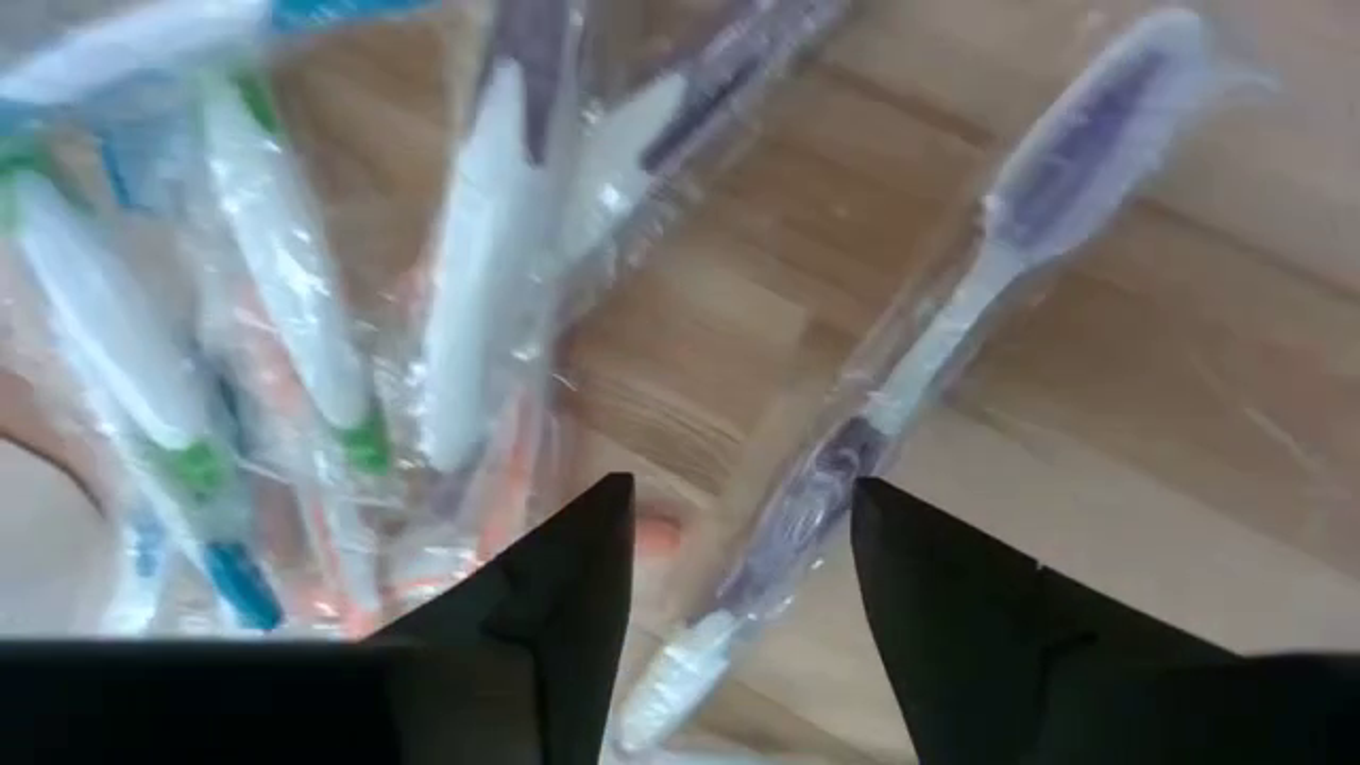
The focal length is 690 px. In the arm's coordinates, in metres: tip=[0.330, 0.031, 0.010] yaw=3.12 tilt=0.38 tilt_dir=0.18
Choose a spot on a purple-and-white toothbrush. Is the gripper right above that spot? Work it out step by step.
Purple-and-white toothbrush: at (940, 341)
Spot straight below the gripper: (777, 446)
Offset right in the image ≈ 0.024 m
Offset up in the image ≈ 0.024 m
Image right, in the arm's axes = (cos(yaw), sin(yaw)) = (cos(3.12), sin(3.12)) = (-1.000, 0.022)
Image up, in the arm's axes = (-sin(yaw), cos(yaw)) = (-0.022, -1.000)
Move = offset right × image right + offset up × image up = 0.024 × (-1.000, 0.022) + 0.024 × (-0.022, -1.000) = (-0.025, -0.023) m
Target = tip + move = (0.330, 0.031) + (-0.025, -0.023) = (0.305, 0.008) m
Distance to move = √((-0.025)² + (-0.023)²) = 0.034 m
Lined up (within 0.02 m)? 0.034 ≥ 0.02, so no
